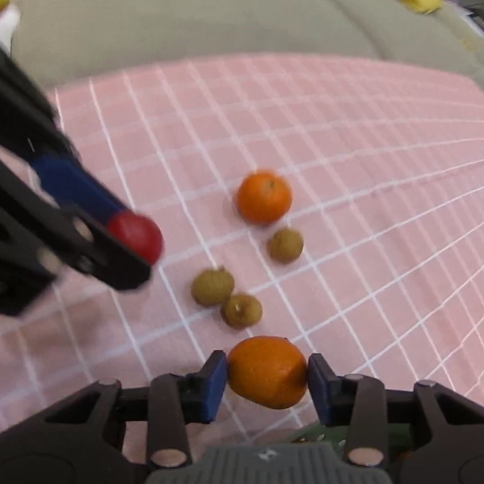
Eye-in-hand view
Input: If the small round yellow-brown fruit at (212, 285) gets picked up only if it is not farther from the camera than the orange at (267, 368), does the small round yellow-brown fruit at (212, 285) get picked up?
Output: No
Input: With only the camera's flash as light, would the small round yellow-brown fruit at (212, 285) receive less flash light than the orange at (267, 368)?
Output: Yes
